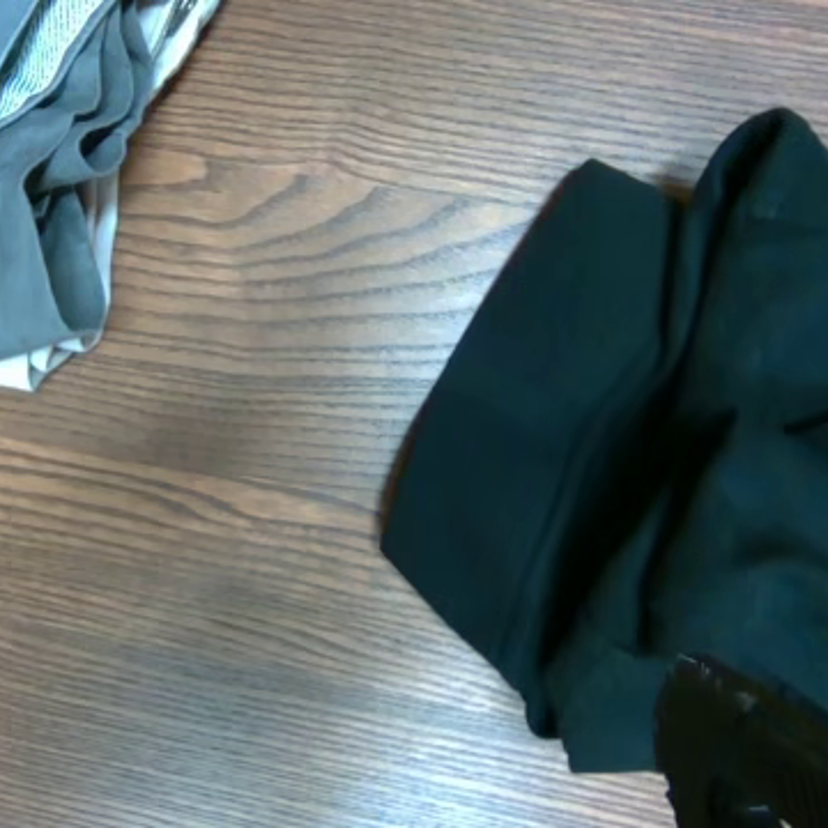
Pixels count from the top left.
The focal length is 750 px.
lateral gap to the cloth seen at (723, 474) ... Right by 12 cm
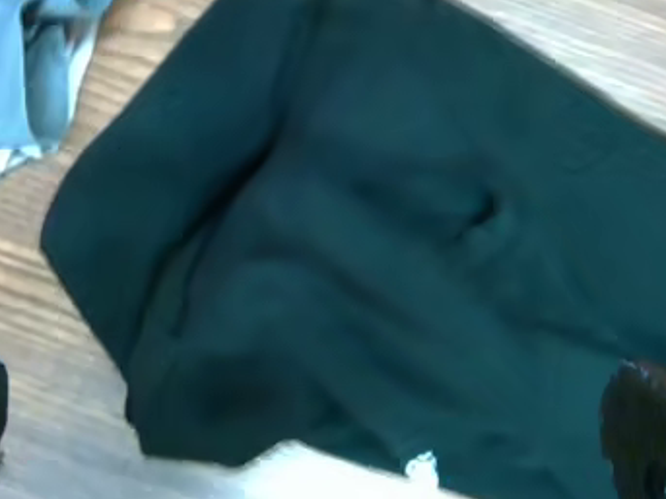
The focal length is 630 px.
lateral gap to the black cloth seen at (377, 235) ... Right by 3 cm
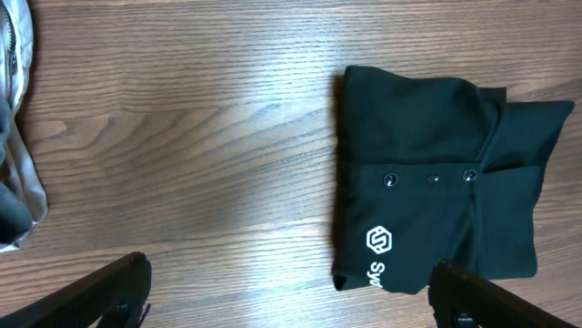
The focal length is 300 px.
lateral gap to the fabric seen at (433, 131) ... Right by 12 cm
